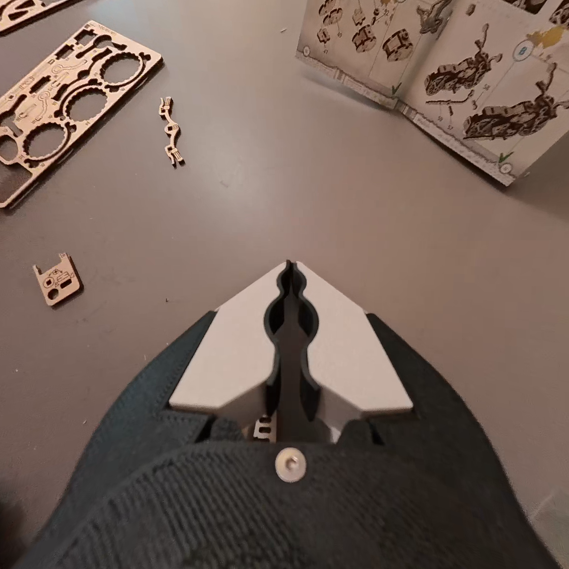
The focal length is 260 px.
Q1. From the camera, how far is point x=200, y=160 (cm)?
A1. 18.5 centimeters

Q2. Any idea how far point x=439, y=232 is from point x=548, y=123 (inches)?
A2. 2.8 inches

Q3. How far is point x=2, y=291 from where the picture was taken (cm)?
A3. 17.2 centimeters

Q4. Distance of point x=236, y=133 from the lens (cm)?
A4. 18.9 centimeters

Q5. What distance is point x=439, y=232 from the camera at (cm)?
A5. 15.2 centimeters

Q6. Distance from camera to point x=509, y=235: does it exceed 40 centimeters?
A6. no

